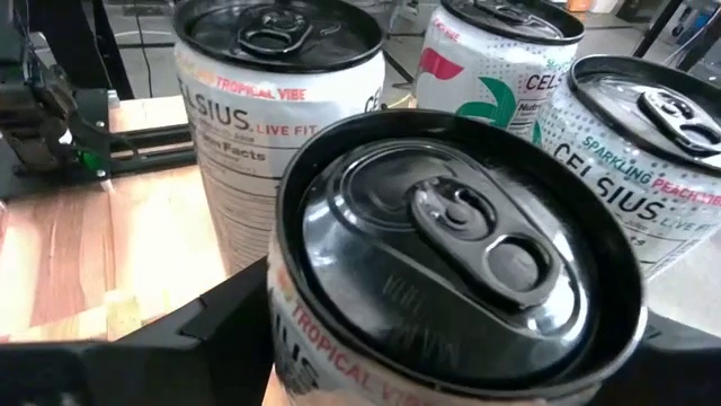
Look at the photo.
1. side-to-side offset of the printed label near (259,112) from fingertips
Options: left 3.6 centimeters | right 3.6 centimeters
left 3.6 centimeters
2. The silver-topped can near (499,43), relative to the gripper: left side or right side?
Options: right | left
right
3. For the gripper to line up with the silver-topped can near (499,43), what vertical move in the gripper's own frame is needed?
Options: down 6.3 centimeters | up 6.3 centimeters
up 6.3 centimeters
